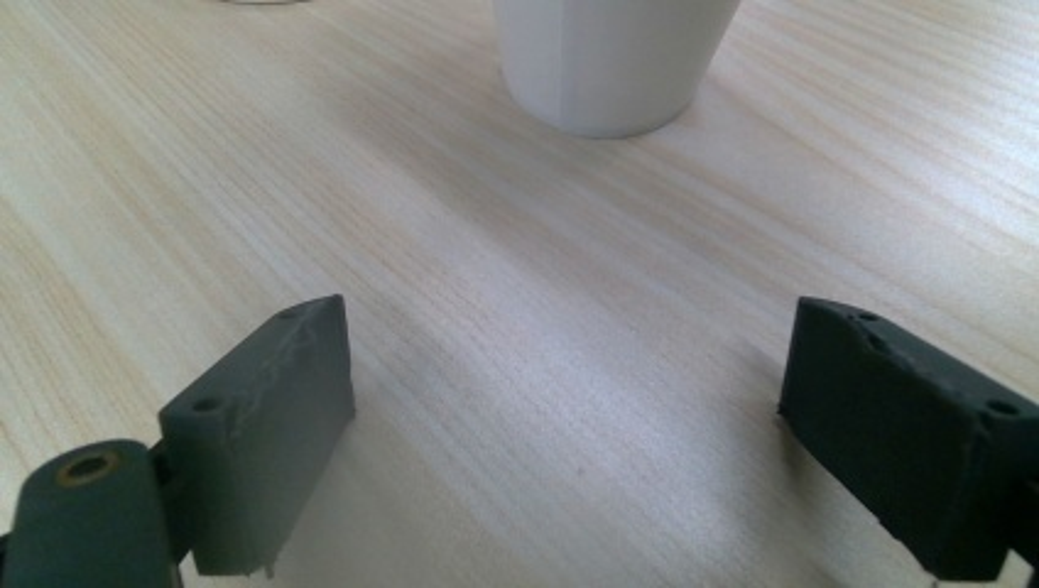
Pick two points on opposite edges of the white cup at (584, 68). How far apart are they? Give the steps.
True size: about 5.1 cm
Opposite edges: (503, 68), (704, 68)
Size in pixels = 704 - 503 = 201 px
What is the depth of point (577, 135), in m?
0.14
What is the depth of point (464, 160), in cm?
13.5
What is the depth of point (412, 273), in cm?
11.9
